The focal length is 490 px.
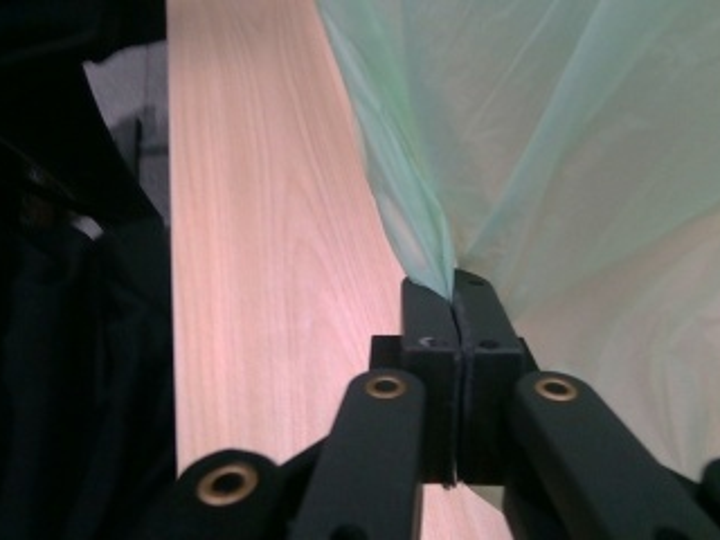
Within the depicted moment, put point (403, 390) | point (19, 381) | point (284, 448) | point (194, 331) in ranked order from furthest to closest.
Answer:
point (19, 381) → point (194, 331) → point (284, 448) → point (403, 390)

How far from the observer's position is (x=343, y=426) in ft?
0.207

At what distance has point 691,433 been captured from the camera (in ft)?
0.554

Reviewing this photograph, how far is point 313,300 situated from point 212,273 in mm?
57

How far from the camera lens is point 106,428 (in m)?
0.304

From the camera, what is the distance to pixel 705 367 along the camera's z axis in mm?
181

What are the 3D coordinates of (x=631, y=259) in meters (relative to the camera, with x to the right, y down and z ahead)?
(0.117, -0.004, 0.202)

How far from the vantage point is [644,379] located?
0.598 feet

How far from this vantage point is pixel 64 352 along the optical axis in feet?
1.023

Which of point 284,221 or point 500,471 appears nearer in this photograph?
point 500,471

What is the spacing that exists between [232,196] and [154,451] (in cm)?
17.1

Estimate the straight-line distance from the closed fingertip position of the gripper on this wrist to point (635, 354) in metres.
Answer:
0.124

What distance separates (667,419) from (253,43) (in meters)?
0.313

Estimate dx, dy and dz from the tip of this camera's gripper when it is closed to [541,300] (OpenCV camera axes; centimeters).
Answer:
(5.9, 0.6, 8.7)

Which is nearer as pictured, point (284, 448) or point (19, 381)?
point (284, 448)

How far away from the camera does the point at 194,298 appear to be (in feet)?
0.774

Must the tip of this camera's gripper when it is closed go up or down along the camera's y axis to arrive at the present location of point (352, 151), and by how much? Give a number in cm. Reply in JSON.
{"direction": "up", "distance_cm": 6.7}

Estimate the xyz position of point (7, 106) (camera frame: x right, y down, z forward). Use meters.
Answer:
(-0.285, -0.133, 0.415)

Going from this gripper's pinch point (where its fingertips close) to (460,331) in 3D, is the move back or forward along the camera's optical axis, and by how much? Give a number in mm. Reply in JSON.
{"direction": "back", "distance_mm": 27}

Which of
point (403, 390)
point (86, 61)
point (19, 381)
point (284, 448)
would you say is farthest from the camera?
point (86, 61)

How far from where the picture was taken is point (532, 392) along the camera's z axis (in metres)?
0.068

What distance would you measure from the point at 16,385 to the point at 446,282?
28.9 centimetres

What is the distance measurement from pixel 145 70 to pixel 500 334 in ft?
5.951

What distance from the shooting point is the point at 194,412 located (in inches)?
8.15

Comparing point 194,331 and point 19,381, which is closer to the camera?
point 194,331

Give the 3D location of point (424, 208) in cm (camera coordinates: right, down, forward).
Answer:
(1.5, -1.4, 11.2)

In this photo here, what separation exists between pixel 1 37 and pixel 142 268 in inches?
7.95
